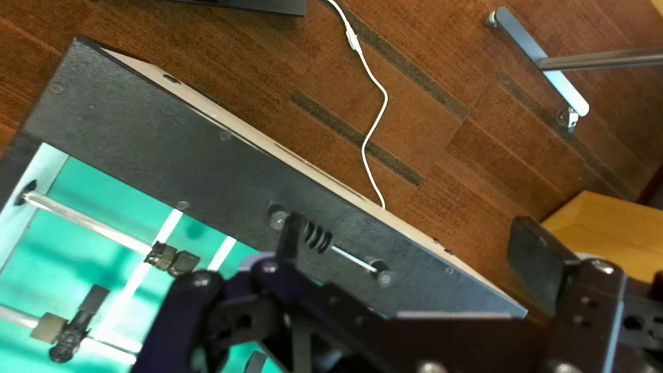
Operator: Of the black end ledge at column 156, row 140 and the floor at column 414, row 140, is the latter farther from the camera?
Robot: yes
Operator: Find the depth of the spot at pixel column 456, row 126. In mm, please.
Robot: approx. 1617 millimeters
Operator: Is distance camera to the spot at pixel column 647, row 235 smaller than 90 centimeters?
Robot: no
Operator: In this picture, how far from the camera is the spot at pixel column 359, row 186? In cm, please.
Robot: approx. 153.5 centimeters
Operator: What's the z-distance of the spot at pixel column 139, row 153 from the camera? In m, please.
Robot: approx. 0.441 meters
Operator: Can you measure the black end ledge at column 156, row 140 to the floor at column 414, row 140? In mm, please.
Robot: approx. 1260 millimeters
